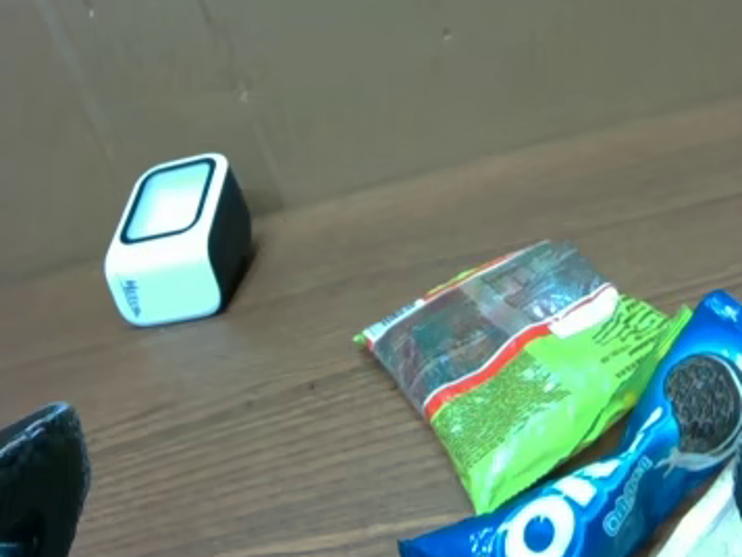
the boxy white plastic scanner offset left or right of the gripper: left: 7 in
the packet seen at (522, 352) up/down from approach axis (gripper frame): down: 6 in
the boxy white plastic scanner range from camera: 20 in
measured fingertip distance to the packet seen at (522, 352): 10 in
